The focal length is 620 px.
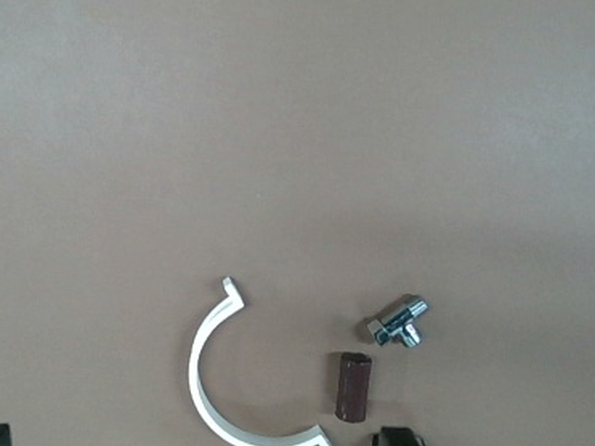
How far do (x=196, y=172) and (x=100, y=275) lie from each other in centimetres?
13.5

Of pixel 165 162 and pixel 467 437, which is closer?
pixel 165 162

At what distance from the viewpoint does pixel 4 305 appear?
573 mm

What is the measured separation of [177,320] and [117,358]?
70 millimetres

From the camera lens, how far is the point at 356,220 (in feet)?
1.968

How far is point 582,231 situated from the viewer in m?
0.625

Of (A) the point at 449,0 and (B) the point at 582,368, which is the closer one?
(A) the point at 449,0

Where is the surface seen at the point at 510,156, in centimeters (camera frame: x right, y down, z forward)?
(19.9, -6.3, 60.8)

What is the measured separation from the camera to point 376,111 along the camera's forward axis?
1.931 feet

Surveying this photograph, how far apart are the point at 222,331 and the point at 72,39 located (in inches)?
12.08

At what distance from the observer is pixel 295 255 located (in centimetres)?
59.8

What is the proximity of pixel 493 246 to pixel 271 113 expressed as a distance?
0.248m

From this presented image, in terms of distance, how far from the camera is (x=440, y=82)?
0.591 metres

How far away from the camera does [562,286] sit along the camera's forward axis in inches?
24.81

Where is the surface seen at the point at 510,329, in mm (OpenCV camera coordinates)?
(207, 105, 630)

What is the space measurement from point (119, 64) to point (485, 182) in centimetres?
35.9

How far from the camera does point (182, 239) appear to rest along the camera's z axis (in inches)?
23.00

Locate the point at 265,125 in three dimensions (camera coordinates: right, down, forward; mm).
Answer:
(-31, -90, 579)

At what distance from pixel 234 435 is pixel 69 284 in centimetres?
21.6

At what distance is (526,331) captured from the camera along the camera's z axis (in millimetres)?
632
